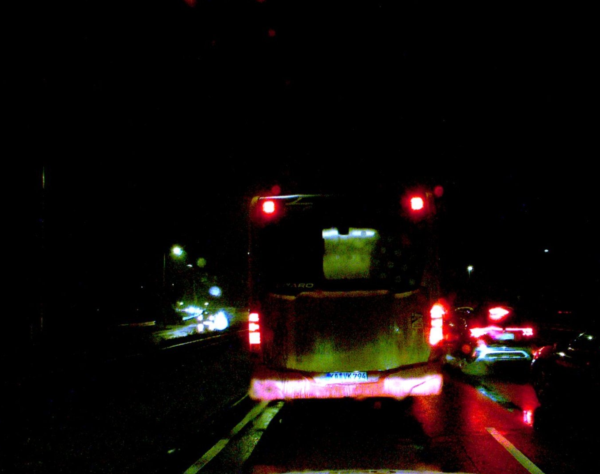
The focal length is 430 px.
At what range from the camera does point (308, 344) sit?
5.36 m

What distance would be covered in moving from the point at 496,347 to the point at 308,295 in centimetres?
605

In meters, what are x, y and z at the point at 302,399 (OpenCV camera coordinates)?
(0.03, 2.01, 5.24)

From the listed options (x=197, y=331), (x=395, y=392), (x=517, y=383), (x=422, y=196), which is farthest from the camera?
(x=197, y=331)

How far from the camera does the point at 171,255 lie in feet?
193

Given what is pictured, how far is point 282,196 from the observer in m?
5.80

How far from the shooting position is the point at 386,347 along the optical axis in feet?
17.2

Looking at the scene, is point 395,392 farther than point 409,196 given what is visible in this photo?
No

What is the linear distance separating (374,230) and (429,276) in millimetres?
919

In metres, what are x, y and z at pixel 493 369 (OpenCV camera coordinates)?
(4.44, 2.97, 9.10)

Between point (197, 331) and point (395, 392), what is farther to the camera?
point (197, 331)

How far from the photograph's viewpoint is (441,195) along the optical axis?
18.1ft

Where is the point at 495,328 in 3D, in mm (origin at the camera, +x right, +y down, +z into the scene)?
(4563, 2060, 9346)

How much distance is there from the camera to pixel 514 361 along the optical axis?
916 centimetres

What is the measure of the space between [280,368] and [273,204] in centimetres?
210

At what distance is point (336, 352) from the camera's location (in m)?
5.31

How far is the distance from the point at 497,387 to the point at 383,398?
3.55 m

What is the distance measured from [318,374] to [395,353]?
103cm

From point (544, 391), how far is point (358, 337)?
3.20 meters

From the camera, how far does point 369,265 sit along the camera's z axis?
214 inches

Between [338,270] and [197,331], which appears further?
[197,331]

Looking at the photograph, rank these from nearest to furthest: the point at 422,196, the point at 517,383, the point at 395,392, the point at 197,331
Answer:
the point at 395,392, the point at 422,196, the point at 517,383, the point at 197,331

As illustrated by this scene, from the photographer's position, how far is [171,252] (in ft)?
183
